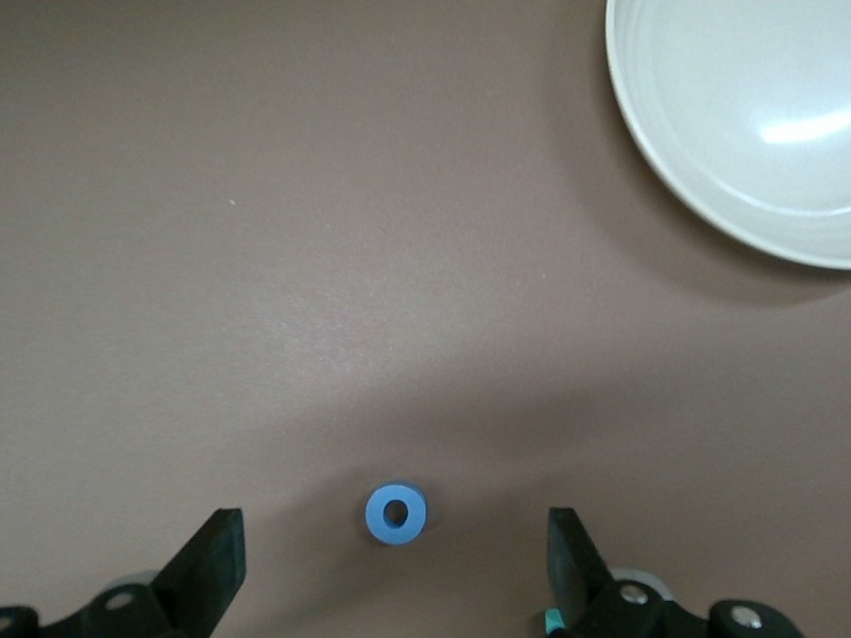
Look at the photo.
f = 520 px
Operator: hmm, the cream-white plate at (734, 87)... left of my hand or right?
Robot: right
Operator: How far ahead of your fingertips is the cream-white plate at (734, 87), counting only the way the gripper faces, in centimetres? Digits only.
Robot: 8.4
